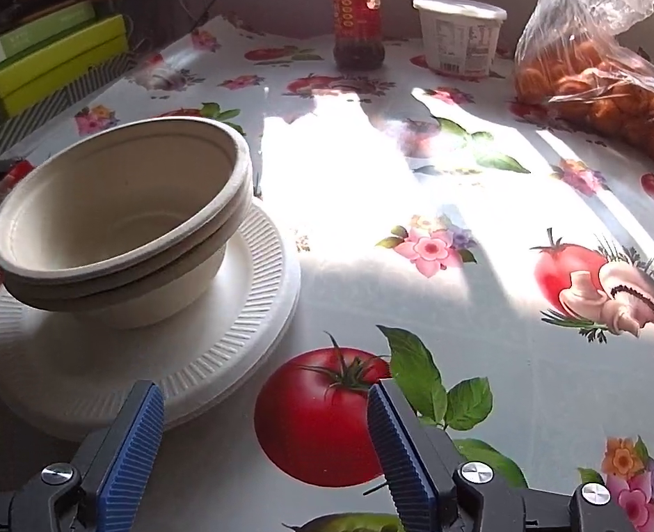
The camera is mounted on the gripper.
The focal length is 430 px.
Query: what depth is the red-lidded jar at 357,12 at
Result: 446 millimetres
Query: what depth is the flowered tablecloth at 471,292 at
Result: 222 millimetres
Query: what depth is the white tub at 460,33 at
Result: 432 millimetres
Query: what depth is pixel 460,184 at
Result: 297 millimetres
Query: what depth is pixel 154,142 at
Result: 223 millimetres
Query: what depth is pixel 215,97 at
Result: 450 millimetres
